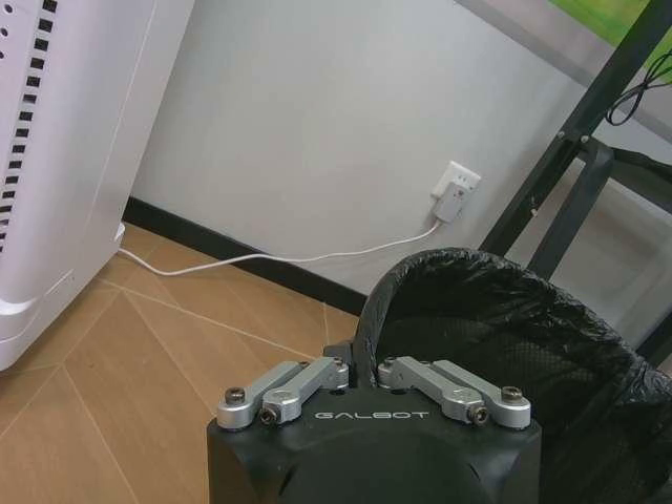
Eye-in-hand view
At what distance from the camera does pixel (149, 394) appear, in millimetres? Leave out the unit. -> 557
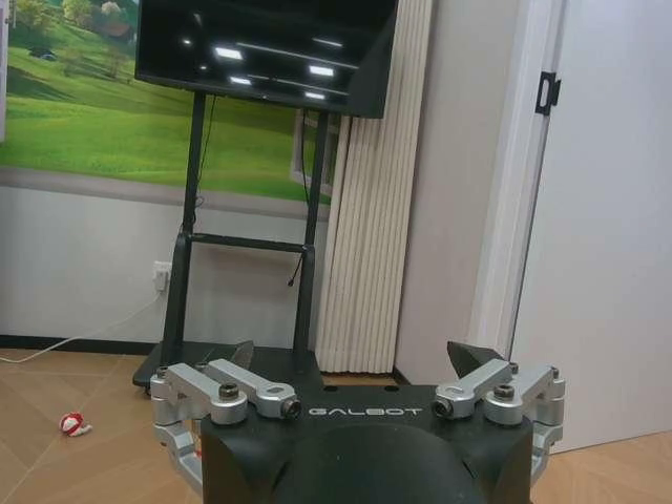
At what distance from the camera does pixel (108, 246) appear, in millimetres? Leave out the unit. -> 1790
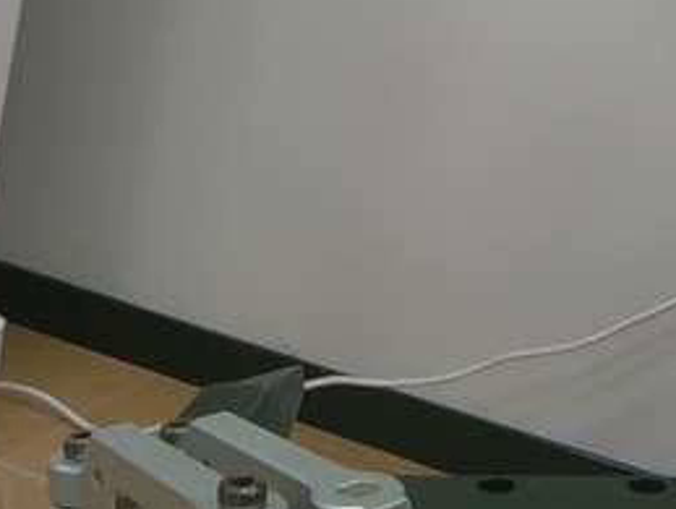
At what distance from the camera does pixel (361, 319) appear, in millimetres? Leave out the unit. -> 998
